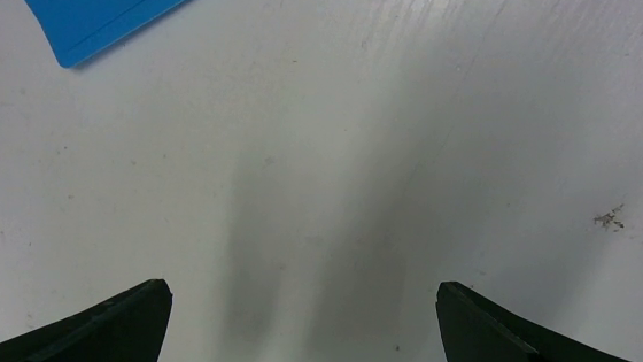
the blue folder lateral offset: left 8.3 centimeters
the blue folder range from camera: 17.1 centimeters
